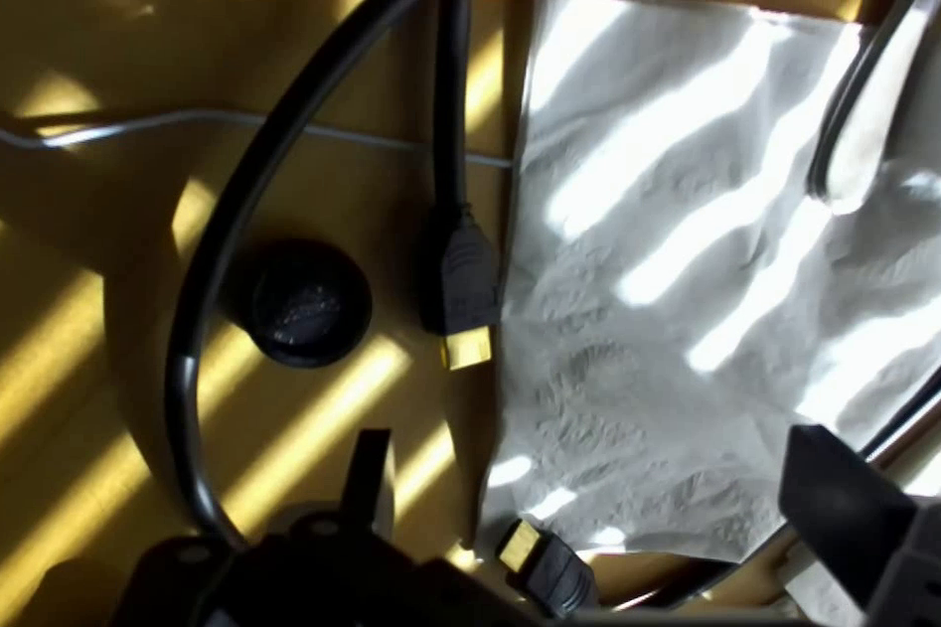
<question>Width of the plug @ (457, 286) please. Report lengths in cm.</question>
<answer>about 2.0 cm</answer>
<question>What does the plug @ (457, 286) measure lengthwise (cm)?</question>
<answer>about 4.0 cm</answer>
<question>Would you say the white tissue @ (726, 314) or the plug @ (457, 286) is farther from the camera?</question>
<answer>the white tissue</answer>
